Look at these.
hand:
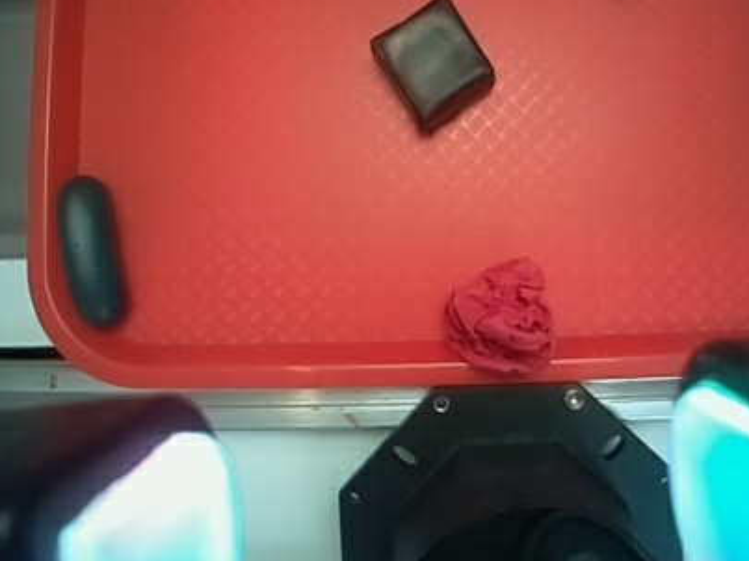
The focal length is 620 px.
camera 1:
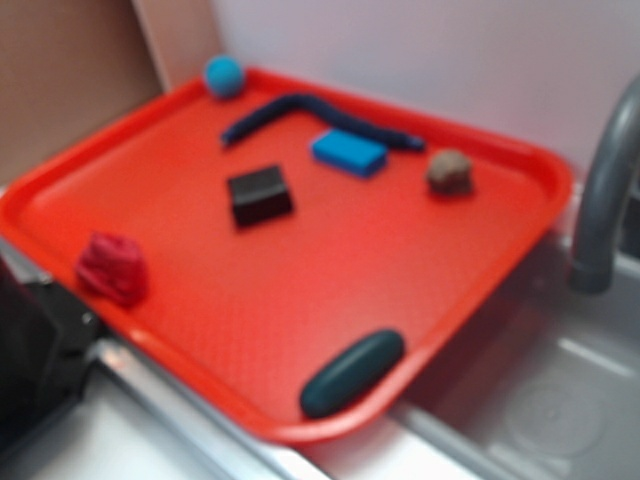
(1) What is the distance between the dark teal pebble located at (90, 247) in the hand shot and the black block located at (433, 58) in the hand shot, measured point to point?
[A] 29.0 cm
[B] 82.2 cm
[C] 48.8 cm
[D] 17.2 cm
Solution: D
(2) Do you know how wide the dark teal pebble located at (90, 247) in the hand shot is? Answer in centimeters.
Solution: 2.3 cm
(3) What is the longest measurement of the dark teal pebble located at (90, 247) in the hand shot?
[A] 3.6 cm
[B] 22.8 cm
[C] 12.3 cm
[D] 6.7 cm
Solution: D
